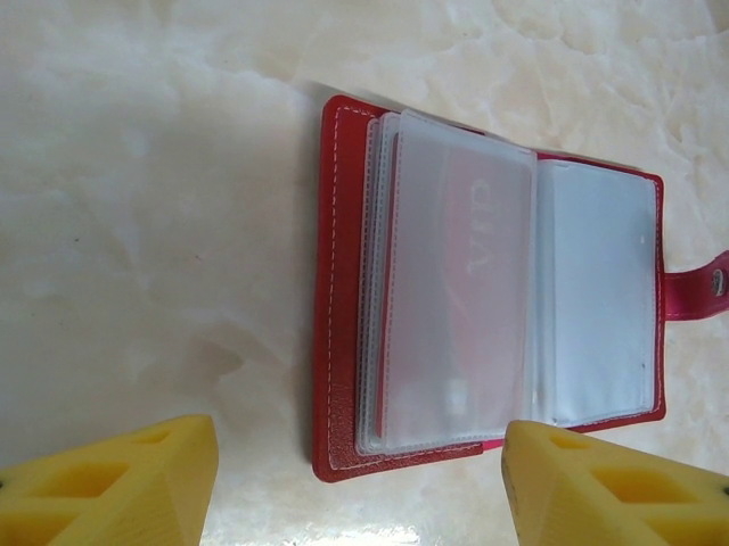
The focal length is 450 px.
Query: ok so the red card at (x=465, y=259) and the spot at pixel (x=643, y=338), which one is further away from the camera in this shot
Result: spot at pixel (x=643, y=338)
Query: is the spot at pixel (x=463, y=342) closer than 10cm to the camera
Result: No
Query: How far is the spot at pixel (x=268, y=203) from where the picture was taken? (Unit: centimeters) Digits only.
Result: 12.1
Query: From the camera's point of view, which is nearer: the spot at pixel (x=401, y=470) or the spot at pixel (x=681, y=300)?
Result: spot at pixel (x=401, y=470)
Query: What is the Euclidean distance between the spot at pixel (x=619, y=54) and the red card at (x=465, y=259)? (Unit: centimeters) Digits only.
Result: 13.7
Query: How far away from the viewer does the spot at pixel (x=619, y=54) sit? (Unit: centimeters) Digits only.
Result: 19.4
